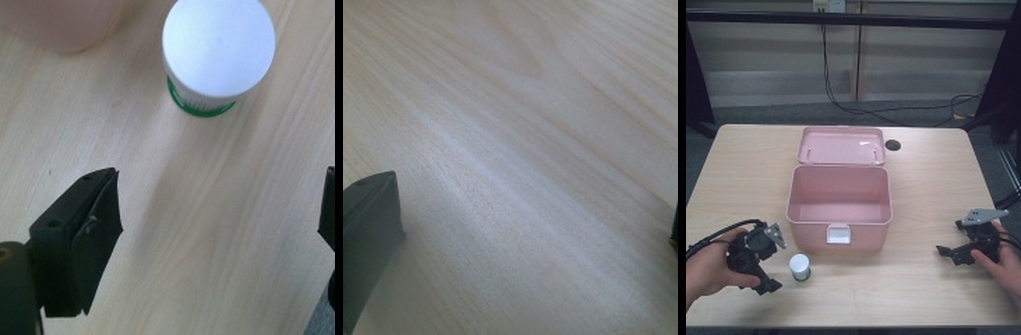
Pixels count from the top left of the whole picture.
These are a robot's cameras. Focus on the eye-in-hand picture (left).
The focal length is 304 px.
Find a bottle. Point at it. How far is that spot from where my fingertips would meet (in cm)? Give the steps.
Where the fingertips would meet: pixel (217, 187), depth ≈ 11.4 cm
Bottle: pixel (217, 52), depth ≈ 10.8 cm
Forward = object depth − fingertip depth = 10.8 − 11.4 = -0.6 cm
Right of the fingertips ≈ 0.0 cm
Down from the fingertips ≈ -4.9 cm
Straight-line distance = √(forward² + right² + down²) = √((-0.6)² + 0.0² + (-4.9)²) = 4.9 cm
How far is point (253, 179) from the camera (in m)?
0.165
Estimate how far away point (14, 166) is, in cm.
15.6
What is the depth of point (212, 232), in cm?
16.4
